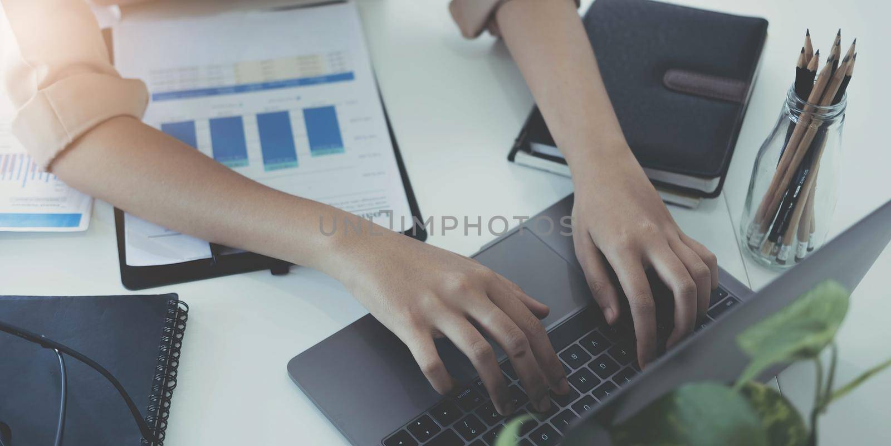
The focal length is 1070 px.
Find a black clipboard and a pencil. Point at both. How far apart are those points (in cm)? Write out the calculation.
Black clipboard: at (240, 258), depth ~ 86.9 cm
Pencil: at (803, 165), depth ~ 80.8 cm
Gap across the image ~ 44.4 cm
Depth gap = 86.9 - 80.8 = 6.1 cm
Total distance = sqrt(gap across the image**2 + depth gap**2) = sqrt(44.4**2 + 6.1**2) = 44.8 cm
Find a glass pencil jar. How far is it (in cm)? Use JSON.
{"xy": [793, 183], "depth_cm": 81.8}
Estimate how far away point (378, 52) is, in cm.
107.4
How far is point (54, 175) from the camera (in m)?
0.926
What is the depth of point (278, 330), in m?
0.832
